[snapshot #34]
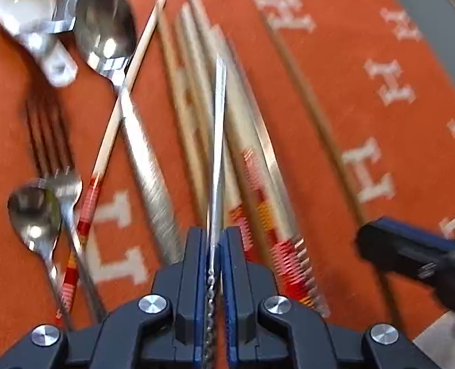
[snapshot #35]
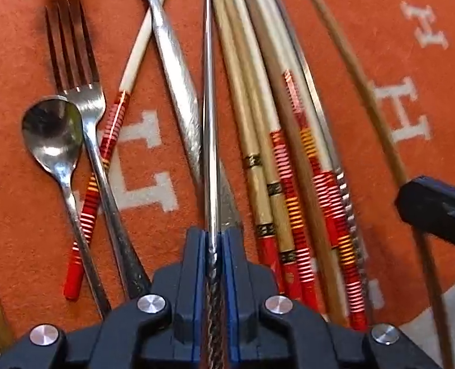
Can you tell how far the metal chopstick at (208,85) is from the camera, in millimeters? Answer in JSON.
{"answer_mm": 152}
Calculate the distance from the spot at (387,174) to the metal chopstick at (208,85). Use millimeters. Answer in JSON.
{"answer_mm": 111}
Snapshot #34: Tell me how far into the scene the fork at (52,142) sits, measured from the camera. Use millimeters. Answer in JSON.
{"answer_mm": 160}
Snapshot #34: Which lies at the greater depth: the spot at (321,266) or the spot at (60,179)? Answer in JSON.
{"answer": "spot at (321,266)"}
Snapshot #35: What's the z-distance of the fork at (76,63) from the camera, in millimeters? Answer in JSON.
{"answer_mm": 139}
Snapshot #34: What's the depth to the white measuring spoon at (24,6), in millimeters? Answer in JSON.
{"answer_mm": 173}
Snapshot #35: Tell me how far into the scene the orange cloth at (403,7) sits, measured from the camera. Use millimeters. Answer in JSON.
{"answer_mm": 231}
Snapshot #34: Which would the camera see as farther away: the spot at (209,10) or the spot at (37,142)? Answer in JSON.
{"answer": "spot at (209,10)"}
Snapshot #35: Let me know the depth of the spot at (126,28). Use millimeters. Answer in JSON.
{"answer_mm": 152}
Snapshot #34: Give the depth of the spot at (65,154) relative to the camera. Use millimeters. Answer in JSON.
{"answer_mm": 160}
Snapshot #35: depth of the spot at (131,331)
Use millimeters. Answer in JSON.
{"answer_mm": 69}
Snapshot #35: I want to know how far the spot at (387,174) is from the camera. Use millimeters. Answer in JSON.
{"answer_mm": 180}
